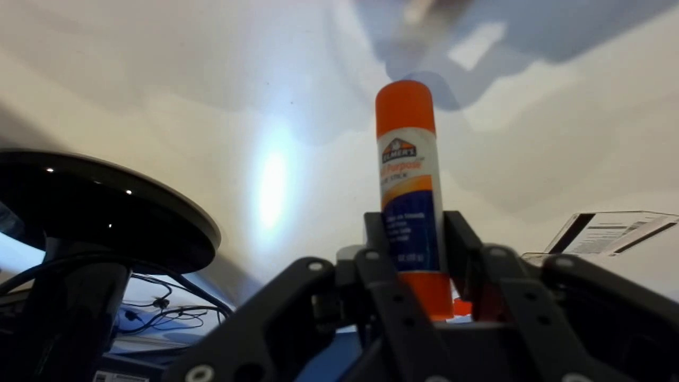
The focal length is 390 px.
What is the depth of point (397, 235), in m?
0.153
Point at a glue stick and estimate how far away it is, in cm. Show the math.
Pixel: (407, 199)
Endpoints: (381, 204), (441, 198)
Span in pixels = √((441 - 381)² + (204 - 198)²) = 60 px
Physical span ≈ 2.5 cm
Depth = focal length × physical span / span in pixels = 390 × 2.5 / 60 = 16.2 cm
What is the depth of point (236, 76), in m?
0.207
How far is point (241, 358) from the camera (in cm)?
8.4
